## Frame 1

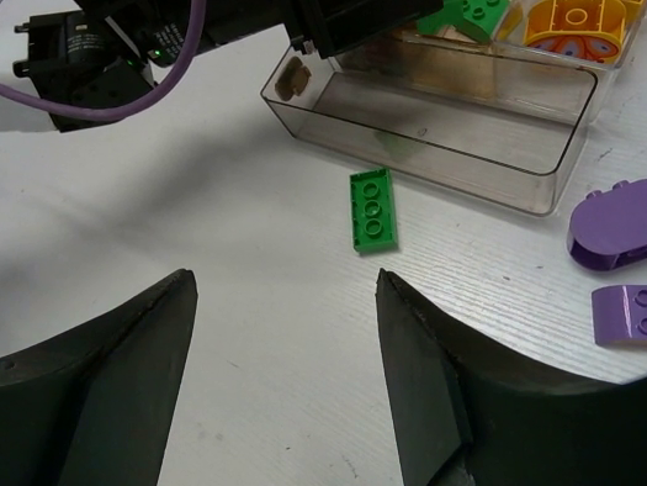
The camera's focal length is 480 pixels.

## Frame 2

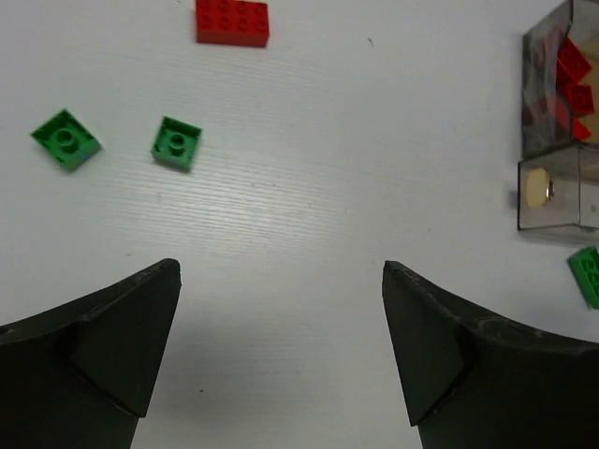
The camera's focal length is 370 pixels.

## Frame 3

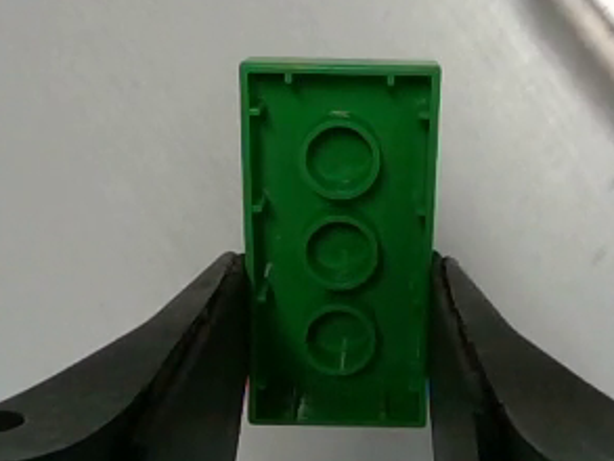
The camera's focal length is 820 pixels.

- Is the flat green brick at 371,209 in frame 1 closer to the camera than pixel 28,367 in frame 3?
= No.
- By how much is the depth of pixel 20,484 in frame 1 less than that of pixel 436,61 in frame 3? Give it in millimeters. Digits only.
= 202
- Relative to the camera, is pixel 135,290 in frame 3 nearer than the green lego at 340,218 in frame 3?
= No.
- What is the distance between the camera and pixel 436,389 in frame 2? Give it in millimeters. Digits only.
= 92
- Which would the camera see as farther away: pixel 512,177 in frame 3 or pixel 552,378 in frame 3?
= pixel 512,177 in frame 3
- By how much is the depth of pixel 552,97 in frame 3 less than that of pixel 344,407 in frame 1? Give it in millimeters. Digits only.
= 78
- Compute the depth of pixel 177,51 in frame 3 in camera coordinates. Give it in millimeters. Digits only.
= 285
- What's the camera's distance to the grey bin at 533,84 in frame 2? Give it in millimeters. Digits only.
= 401
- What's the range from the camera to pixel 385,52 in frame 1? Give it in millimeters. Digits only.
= 384
